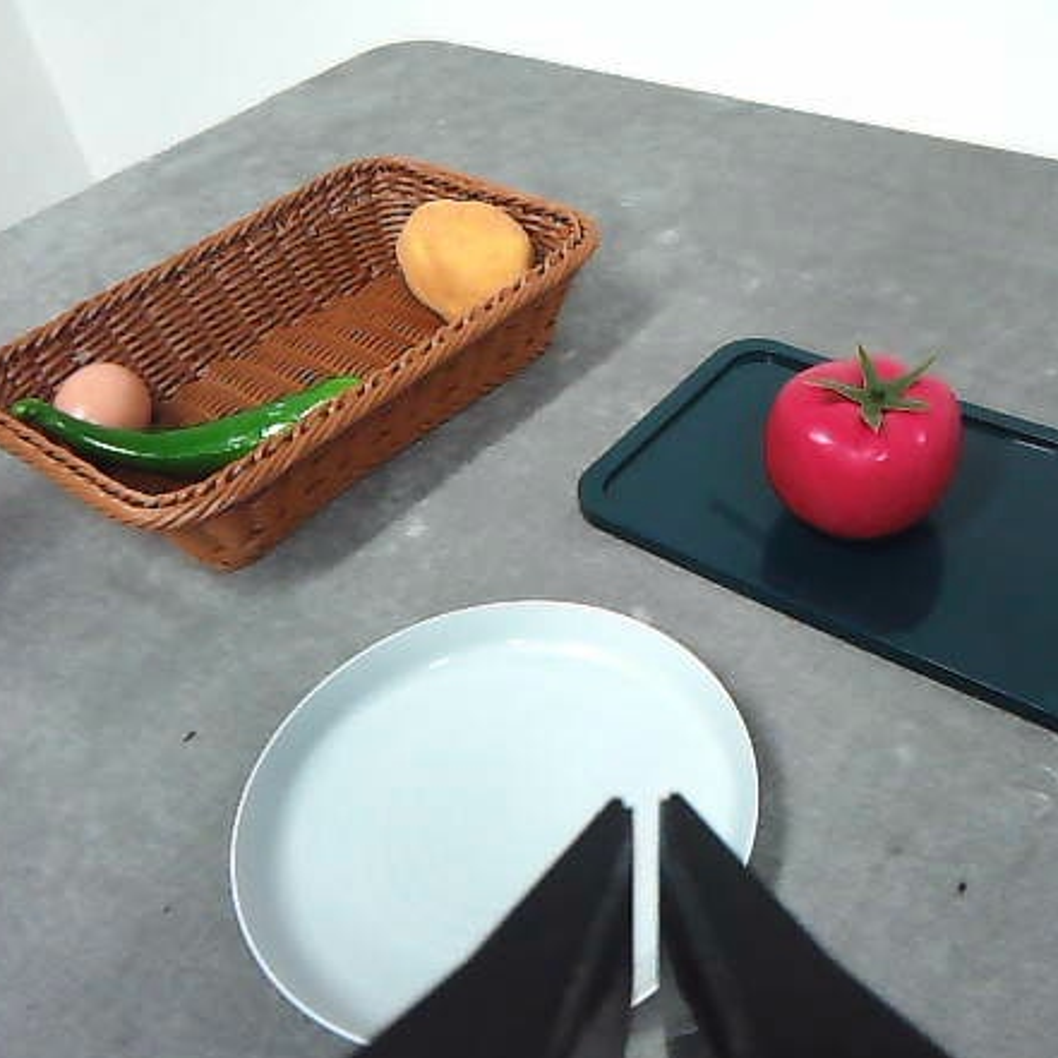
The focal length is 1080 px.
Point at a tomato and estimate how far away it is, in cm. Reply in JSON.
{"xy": [862, 442], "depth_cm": 43.4}
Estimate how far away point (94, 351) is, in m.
0.565
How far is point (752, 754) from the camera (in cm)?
38.6
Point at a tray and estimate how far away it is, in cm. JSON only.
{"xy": [1054, 579], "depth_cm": 45.2}
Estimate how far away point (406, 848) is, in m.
0.387
